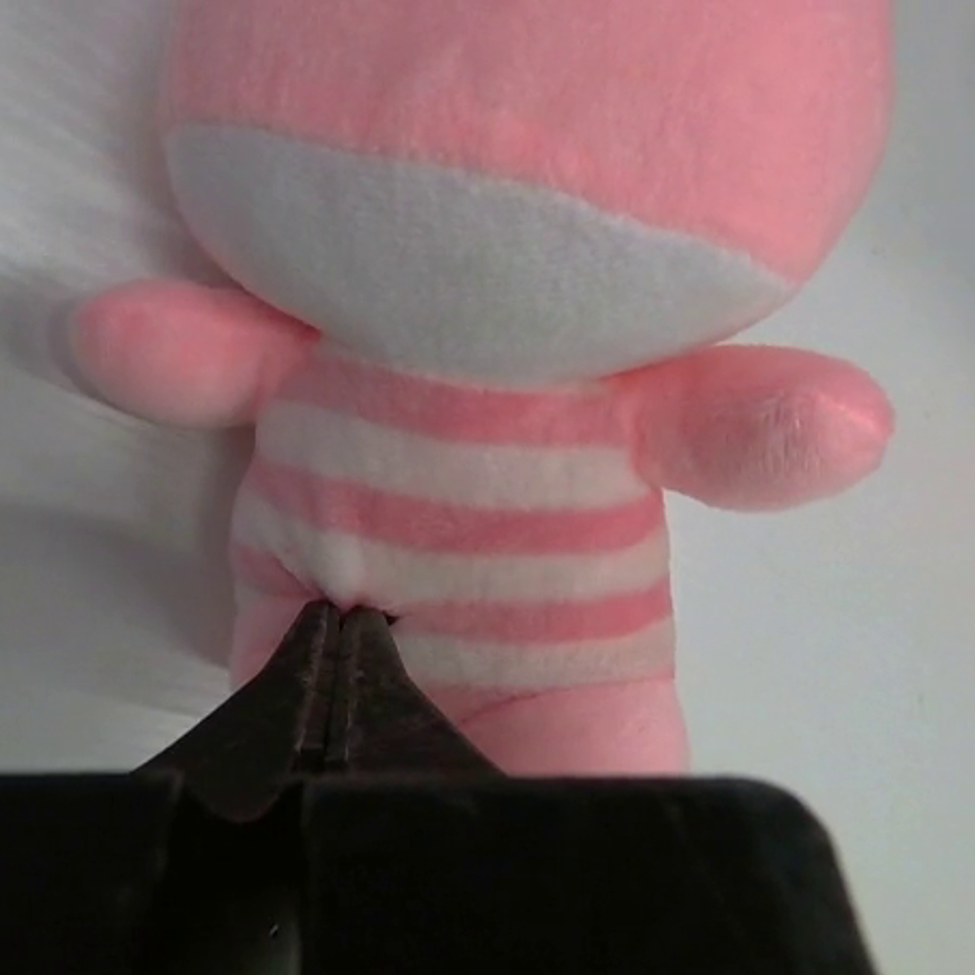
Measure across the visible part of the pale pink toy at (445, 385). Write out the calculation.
True span ~ 12.6 cm
Edges: (95, 385), (875, 385)
Span in the image = 875 - 95 = 780 px
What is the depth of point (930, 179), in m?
0.247
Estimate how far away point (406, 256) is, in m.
0.125
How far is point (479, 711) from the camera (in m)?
0.143
